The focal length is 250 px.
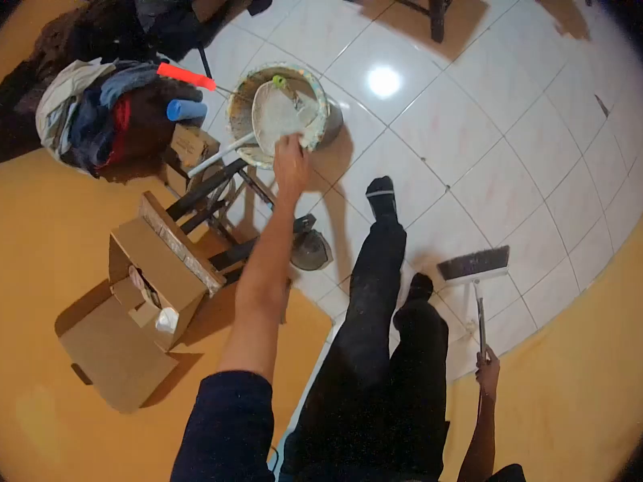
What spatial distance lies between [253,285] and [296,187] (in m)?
0.23

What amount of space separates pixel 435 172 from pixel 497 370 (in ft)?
2.09

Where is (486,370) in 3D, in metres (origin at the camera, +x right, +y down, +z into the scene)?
(0.387, 0.293, 0.422)

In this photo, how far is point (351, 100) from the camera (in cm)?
76.4

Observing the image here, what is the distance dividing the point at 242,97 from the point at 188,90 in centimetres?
51.4

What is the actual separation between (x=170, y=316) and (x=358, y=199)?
72.7 cm

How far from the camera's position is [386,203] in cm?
85.3

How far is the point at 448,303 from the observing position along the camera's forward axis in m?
0.92

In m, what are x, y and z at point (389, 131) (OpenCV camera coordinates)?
(0.234, -0.375, 0.766)

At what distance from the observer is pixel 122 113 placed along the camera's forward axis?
1.853ft

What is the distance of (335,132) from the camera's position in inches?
31.95

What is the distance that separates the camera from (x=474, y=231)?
0.77 m

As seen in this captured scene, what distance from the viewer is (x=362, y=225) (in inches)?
35.44

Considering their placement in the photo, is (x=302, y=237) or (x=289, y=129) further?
(x=302, y=237)

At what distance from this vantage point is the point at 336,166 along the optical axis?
0.87 metres

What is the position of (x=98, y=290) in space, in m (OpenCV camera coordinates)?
(-0.638, 0.135, 0.484)

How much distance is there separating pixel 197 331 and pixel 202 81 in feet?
2.21

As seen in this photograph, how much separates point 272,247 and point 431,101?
0.72 m

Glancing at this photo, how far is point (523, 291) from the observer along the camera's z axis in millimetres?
797
